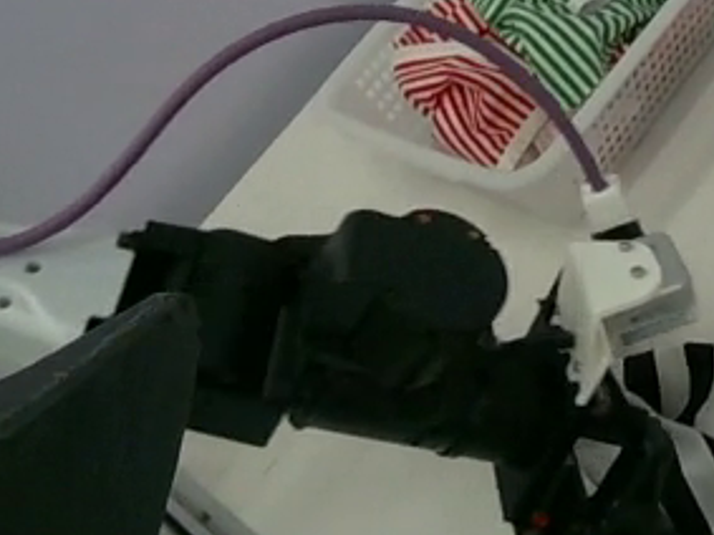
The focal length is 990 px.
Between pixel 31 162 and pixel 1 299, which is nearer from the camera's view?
pixel 1 299

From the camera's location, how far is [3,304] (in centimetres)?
42.9

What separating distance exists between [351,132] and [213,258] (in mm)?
369

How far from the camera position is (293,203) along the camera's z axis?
36.72 inches

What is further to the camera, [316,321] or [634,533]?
[634,533]

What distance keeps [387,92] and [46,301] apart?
0.47 meters

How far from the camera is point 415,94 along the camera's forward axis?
77.5cm

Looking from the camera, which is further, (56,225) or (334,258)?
(56,225)

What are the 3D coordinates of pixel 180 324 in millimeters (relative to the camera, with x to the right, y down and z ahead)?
(-24, 8, 142)

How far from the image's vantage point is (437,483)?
0.67 metres

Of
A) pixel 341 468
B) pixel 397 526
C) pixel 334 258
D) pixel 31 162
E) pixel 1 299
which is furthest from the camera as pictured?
pixel 31 162

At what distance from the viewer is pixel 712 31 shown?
2.400ft

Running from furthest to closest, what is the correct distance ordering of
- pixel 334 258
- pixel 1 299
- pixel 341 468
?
pixel 341 468
pixel 1 299
pixel 334 258

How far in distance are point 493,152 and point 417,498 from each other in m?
0.25

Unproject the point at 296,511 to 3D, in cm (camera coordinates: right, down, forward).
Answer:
(-4.0, 16.9, 72.0)

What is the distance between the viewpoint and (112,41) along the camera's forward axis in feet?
3.03

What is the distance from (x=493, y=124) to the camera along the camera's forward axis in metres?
0.73

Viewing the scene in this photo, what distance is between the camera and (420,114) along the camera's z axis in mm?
849

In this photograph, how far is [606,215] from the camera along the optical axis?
1.457 feet

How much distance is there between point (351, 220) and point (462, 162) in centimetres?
30.5

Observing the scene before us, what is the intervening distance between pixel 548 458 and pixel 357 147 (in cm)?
52.0

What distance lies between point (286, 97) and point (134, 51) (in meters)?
0.18

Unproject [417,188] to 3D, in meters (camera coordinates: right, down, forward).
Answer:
(0.053, -0.069, 0.851)
